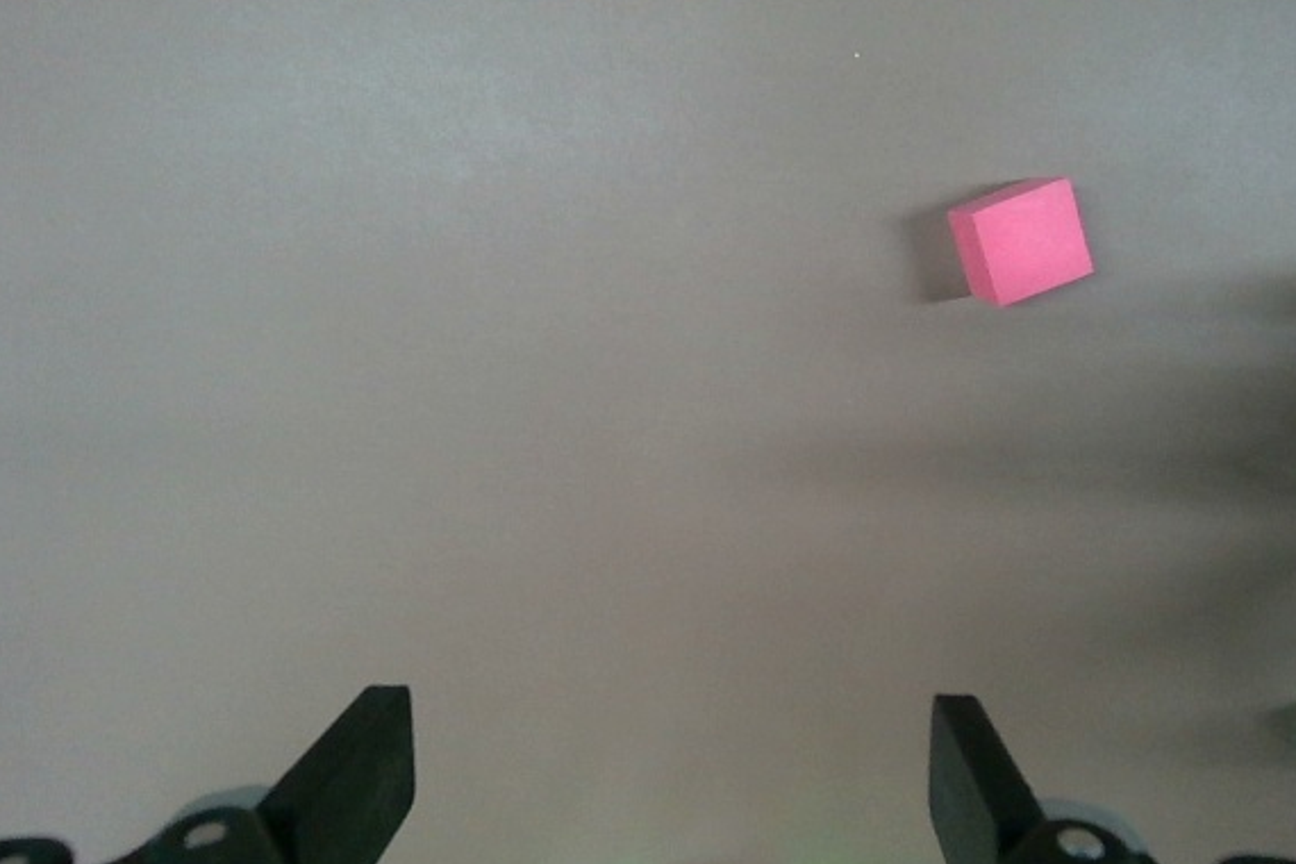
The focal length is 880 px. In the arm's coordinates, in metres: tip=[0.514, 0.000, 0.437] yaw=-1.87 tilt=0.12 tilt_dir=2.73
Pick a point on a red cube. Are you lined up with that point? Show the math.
Red cube: pixel (1019, 244)
Going straight down, the gripper lands at: (720, 372)
Error right in the picture ≈ 0.179 m
Error up in the picture ≈ 0.084 m
Picture right, in the arm's axes = (cos(yaw), sin(yaw)) = (cos(-1.87), sin(-1.87)) = (-0.295, -0.956)
Picture up, in the arm's axes = (-sin(yaw), cos(yaw)) = (0.956, -0.295)
Move = error right · picture right + error up · picture up = 0.179 · (-0.295, -0.956) + 0.084 · (0.956, -0.295) = (0.027, -0.196) m
New position = tip + move = (0.514, 0.000) + (0.027, -0.196) = (0.541, -0.196) m
Distance to move = √(0.027² + (-0.196)²) = 0.198 m
Lined up (within 0.02 m)? 0.198 ≥ 0.02, so no
